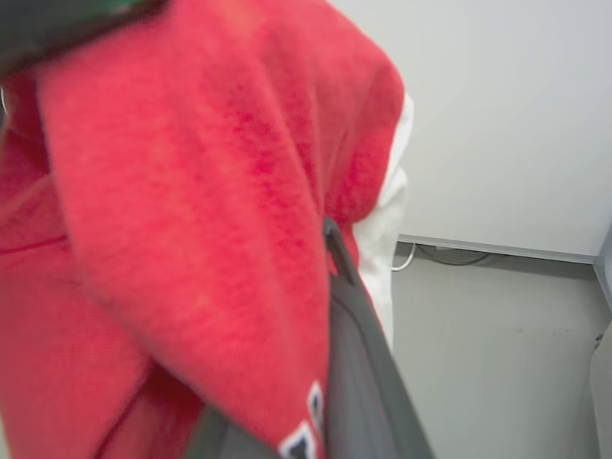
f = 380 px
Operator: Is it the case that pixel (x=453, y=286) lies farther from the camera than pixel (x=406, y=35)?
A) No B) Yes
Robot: B
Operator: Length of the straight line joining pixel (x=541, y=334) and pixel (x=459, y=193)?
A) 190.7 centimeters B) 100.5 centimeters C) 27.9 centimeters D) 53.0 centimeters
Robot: C
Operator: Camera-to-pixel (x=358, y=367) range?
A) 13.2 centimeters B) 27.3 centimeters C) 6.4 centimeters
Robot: C
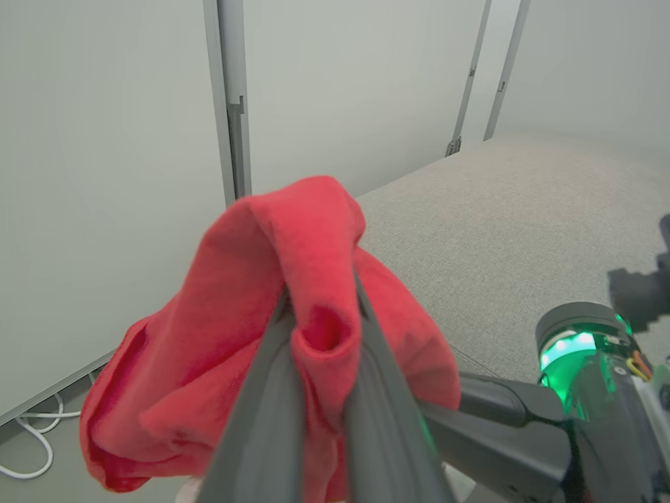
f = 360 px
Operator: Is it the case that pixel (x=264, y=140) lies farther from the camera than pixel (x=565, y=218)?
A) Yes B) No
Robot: A
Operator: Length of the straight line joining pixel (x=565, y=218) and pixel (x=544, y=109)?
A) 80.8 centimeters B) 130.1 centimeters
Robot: A
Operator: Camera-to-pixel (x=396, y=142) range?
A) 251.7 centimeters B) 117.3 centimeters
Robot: B
